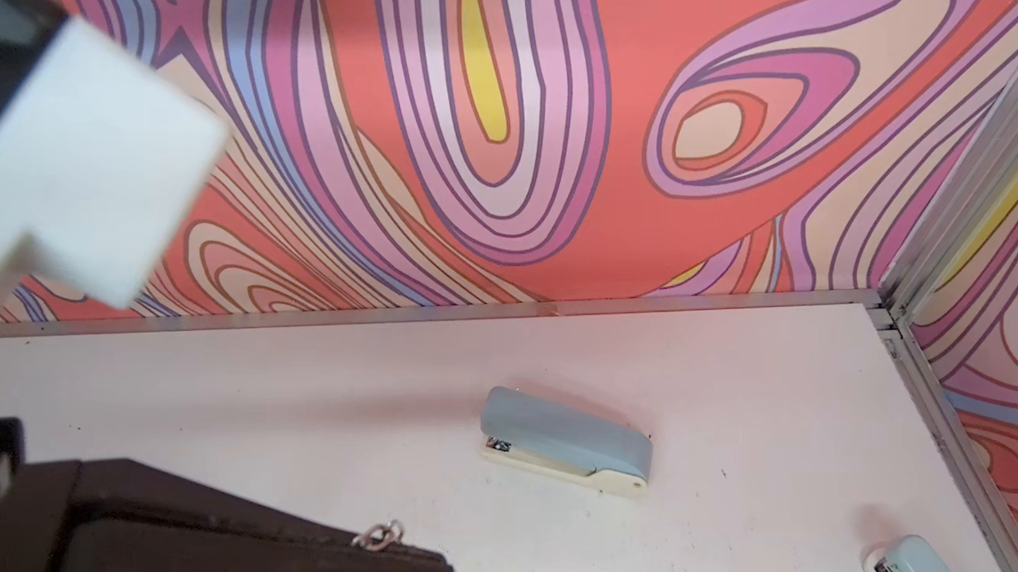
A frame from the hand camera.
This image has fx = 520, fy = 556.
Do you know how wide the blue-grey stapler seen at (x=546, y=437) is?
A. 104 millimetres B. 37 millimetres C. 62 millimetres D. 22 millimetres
C.
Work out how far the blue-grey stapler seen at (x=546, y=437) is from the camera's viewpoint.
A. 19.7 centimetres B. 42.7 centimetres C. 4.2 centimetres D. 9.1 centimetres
B.
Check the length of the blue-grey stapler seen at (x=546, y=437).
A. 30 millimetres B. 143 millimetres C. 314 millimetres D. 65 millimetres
B.
